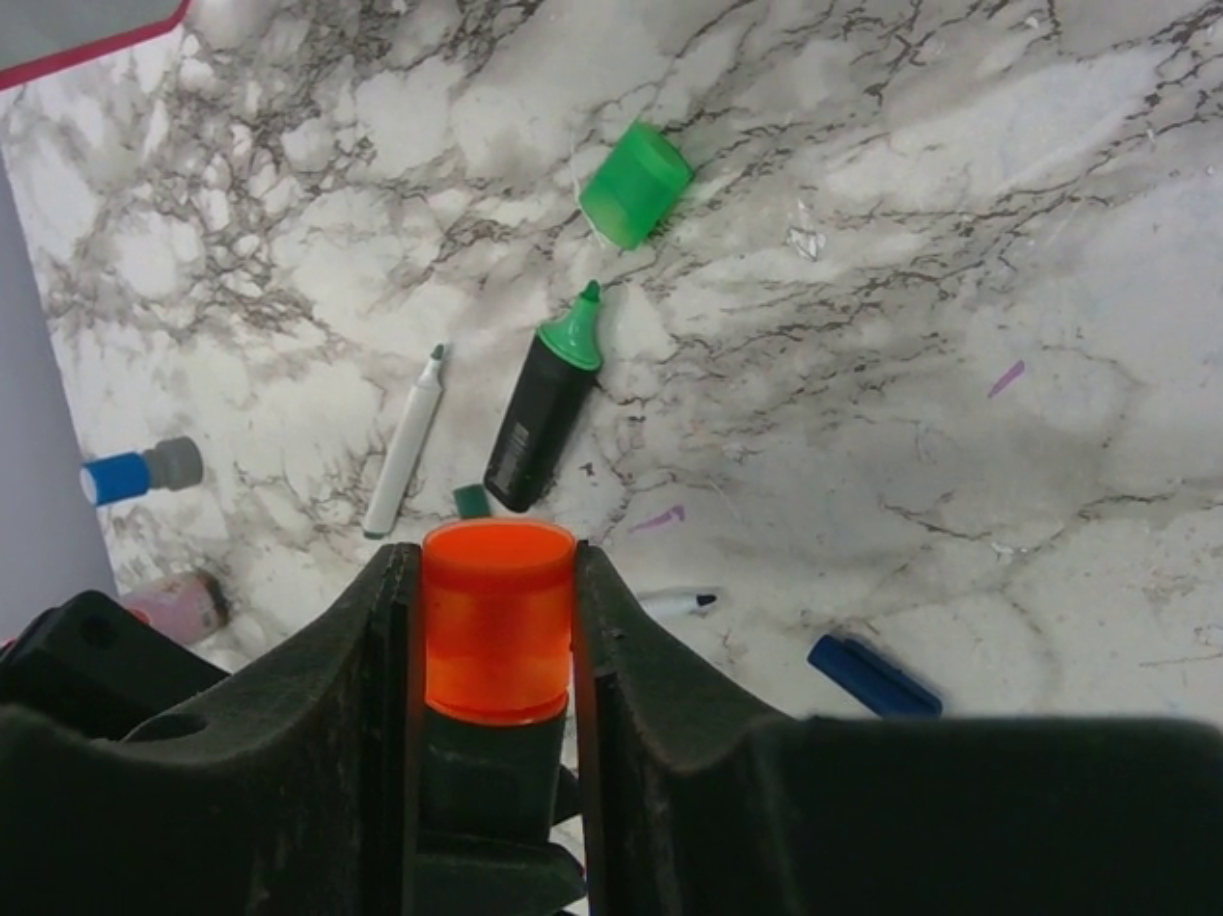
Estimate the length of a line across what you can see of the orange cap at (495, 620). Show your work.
Real size ≈ 3.6 cm
Edges: (492, 724), (499, 520)
Size in pixels = sqrt((499 - 492)^2 + (724 - 520)^2) = 204 px
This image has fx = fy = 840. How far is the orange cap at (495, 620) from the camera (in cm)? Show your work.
Depth = focal length * real size / size in pixels = 840 * 3.6 / 204 = 14.8 cm
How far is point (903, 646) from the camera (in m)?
0.25
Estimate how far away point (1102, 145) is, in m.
0.19
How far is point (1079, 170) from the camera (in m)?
0.19
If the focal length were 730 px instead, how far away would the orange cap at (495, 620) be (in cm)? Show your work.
Depth = focal length * real size / size in pixels = 730 * 3.6 / 204 = 12.9 cm
